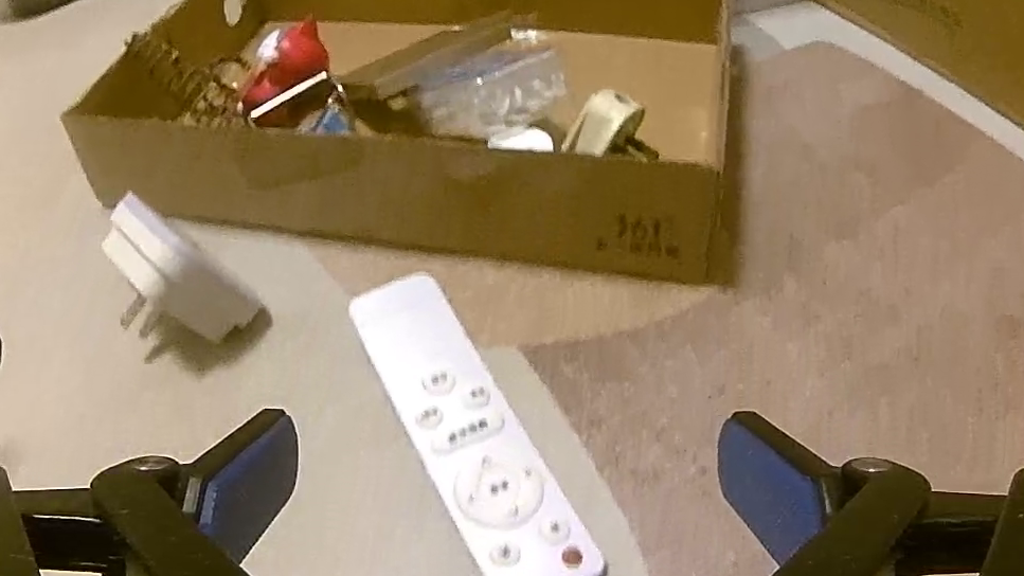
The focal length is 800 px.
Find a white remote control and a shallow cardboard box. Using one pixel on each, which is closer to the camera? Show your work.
White remote control: pixel (480, 444), depth ≈ 27.6 cm
Shallow cardboard box: pixel (406, 190), depth ≈ 34.1 cm
Compare the depths: 27.6 < 34.1
Answer: white remote control
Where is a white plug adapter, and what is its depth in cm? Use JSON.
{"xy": [183, 274], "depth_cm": 29.4}
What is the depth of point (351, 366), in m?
0.321
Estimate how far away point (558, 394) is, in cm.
30.6
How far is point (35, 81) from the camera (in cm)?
53.9
